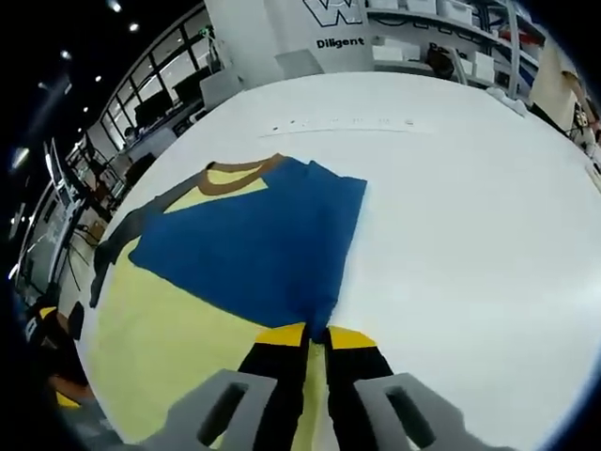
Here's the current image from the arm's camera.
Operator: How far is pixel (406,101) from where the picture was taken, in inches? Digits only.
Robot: 12.7
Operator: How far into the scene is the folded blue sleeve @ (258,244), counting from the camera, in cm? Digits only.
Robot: 16.3
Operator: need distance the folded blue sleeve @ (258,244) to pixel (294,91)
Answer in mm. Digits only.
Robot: 556
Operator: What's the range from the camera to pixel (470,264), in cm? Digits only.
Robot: 11.9
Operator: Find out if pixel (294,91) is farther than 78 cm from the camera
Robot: No.
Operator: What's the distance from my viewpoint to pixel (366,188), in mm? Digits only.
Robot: 185
